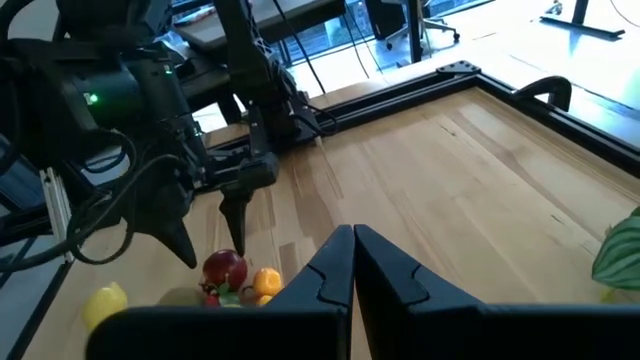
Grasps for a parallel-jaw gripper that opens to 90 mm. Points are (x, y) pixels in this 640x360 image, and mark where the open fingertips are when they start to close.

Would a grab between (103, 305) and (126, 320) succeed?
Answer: Yes

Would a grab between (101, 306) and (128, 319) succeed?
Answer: Yes

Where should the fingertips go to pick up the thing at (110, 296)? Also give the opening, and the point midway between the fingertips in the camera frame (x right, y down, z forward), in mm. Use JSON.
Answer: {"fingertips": [[75, 348], [145, 282]], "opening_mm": 90, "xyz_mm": [-248, 156, 374]}

